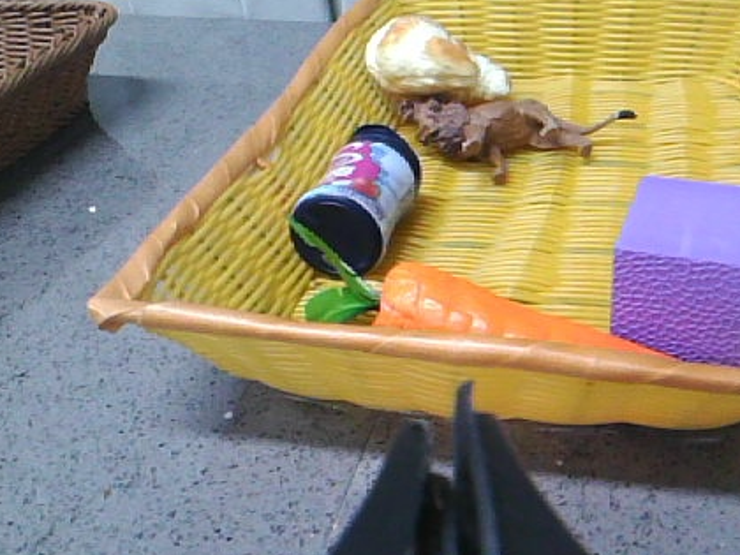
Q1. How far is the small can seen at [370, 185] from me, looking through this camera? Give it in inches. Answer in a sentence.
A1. From the viewpoint of this photo, the small can seen at [370, 185] is 16 in away.

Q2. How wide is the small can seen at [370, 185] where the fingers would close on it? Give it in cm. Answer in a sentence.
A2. A gripper closing on the small can seen at [370, 185] needs an opening of about 4 cm.

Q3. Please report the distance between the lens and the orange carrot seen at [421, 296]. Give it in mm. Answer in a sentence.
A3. In this image, the depth of the orange carrot seen at [421, 296] is roughly 344 mm.

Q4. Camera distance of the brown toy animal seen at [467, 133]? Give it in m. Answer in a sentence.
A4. The brown toy animal seen at [467, 133] appears at a camera distance of 0.49 m.

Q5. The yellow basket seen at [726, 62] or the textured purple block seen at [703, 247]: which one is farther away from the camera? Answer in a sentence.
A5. Looking at the yellow basket seen at [726, 62] and the textured purple block seen at [703, 247], the one further back is the yellow basket.

